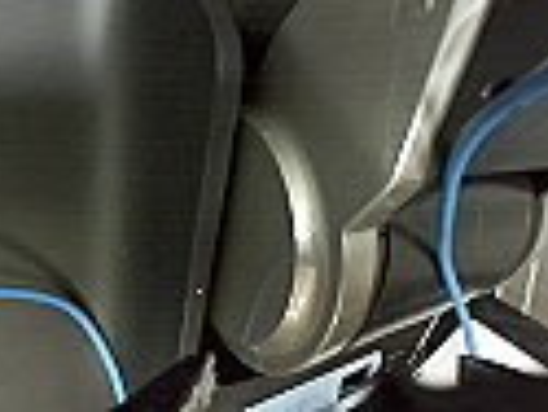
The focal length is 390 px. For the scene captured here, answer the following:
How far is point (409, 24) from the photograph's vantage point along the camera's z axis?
0.365 ft

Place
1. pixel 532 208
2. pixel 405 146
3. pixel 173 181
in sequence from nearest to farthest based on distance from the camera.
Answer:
pixel 405 146
pixel 173 181
pixel 532 208

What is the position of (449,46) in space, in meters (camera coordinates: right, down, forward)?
(0.046, -0.042, 0.106)

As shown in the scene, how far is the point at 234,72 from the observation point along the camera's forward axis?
0.450 ft

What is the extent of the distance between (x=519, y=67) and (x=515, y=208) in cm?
10.8

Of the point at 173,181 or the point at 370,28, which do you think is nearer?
the point at 370,28

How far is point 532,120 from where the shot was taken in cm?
11.3

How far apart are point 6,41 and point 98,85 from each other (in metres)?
0.03

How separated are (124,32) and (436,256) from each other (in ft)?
0.48

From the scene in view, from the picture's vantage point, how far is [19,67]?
0.447 feet

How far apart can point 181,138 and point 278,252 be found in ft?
0.19

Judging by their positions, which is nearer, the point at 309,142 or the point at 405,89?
the point at 405,89

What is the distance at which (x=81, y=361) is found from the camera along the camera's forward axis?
18.0 centimetres

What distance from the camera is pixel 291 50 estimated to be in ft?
0.45

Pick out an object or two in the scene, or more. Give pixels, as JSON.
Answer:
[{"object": "blue cable", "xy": [449, 221]}]

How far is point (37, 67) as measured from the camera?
0.14m

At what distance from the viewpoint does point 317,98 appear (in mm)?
129

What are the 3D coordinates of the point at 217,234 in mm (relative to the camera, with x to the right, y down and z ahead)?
(-24, 12, 162)
